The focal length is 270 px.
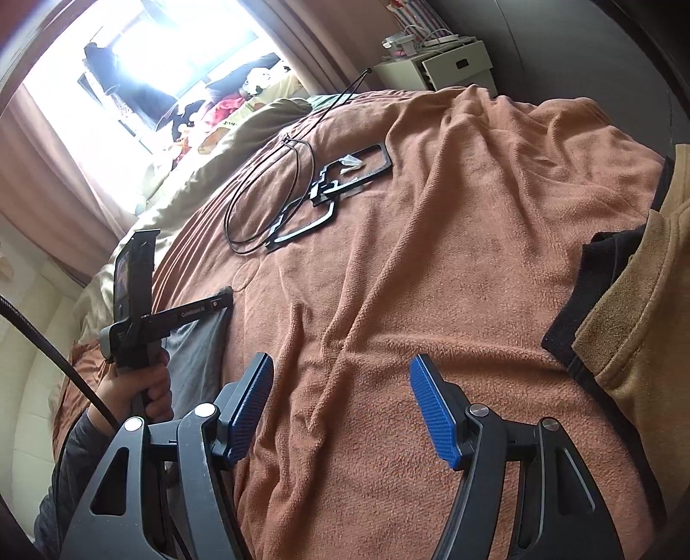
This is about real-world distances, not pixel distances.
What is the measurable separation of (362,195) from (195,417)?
28.5 centimetres

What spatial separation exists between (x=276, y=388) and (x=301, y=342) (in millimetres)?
45

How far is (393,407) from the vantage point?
0.152m

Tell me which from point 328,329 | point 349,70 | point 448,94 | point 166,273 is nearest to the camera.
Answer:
point 328,329

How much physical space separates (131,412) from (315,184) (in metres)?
0.351

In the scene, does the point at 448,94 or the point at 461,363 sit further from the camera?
the point at 448,94

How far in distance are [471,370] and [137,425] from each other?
15.9 centimetres

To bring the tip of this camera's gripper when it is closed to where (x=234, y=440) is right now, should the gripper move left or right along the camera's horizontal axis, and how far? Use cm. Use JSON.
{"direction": "left", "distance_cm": 3.3}

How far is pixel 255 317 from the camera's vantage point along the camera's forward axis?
0.278m

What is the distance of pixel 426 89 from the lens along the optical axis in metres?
0.781

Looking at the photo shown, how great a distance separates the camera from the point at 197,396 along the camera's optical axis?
24.7 centimetres

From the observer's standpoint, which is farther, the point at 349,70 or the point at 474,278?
the point at 349,70

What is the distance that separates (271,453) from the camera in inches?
6.75

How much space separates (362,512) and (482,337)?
0.129 meters

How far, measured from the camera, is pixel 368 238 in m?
0.247

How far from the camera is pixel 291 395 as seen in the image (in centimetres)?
19.8

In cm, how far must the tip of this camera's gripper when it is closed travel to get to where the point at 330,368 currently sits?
6.4

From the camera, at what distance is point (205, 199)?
747mm

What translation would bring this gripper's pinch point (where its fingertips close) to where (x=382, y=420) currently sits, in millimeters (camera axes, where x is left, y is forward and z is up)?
(-24, 21, -44)

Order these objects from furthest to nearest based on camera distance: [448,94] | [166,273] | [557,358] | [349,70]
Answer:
[349,70] > [166,273] > [448,94] > [557,358]

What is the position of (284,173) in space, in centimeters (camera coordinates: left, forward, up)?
(9.4, 40.1, 19.0)

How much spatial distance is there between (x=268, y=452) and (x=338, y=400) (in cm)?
7.3

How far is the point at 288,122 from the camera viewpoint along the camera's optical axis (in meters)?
0.685

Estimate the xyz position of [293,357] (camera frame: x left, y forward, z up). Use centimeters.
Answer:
(4.0, 21.4, -5.6)

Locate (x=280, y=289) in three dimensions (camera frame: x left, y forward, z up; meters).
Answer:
(0.064, 0.271, 0.000)

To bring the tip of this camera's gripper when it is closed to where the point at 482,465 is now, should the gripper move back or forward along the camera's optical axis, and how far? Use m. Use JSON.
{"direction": "back", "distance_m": 0.080}

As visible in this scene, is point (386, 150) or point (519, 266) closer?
point (519, 266)
